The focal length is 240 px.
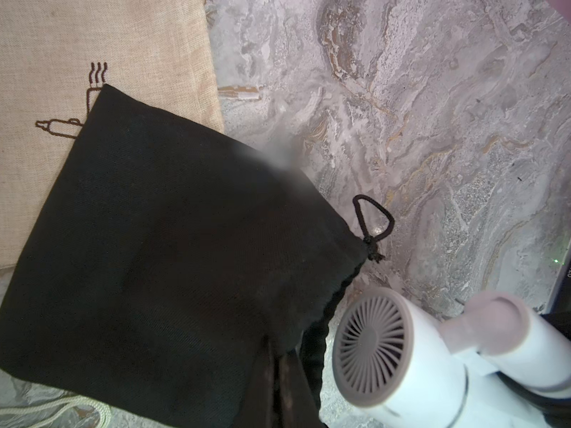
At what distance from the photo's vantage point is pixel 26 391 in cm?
17.7

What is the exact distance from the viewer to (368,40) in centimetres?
25.1

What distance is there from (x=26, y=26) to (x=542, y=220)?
1.761ft

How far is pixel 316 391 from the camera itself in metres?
0.135

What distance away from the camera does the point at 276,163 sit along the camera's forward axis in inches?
8.84

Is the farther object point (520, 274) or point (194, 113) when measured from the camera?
point (520, 274)

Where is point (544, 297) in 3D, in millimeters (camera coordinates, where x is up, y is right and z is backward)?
(-87, 290, -282)

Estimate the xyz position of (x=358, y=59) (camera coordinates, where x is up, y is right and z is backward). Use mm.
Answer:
(150, 74, -248)

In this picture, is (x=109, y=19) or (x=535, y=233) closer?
(x=109, y=19)

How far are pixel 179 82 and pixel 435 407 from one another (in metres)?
0.273

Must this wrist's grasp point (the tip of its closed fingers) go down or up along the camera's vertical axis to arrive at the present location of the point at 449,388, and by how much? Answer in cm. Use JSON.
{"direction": "down", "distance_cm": 3.3}

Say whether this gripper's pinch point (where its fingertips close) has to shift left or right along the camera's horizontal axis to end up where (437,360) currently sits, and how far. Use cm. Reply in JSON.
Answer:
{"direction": "right", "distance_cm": 8.1}

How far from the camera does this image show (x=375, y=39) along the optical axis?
0.253 meters

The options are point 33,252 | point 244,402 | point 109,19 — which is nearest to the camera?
point 244,402

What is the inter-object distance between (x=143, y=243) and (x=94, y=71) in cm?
14.3

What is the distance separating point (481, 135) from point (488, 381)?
244mm

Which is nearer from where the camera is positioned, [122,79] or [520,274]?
[122,79]

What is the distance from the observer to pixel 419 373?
0.121 meters

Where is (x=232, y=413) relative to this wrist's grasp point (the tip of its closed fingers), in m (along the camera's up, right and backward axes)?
(-0.071, -0.031, -0.059)

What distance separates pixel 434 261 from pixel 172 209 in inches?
10.17

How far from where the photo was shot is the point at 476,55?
279mm

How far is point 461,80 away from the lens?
10.77 inches

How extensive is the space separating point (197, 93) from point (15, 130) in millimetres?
144

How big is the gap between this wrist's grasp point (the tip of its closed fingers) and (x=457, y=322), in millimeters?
106

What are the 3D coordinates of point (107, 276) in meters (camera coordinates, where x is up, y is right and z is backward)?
(-0.046, -0.139, -0.183)

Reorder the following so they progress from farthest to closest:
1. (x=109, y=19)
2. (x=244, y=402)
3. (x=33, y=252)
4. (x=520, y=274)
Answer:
(x=520, y=274), (x=109, y=19), (x=33, y=252), (x=244, y=402)

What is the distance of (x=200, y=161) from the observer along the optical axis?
0.195 metres
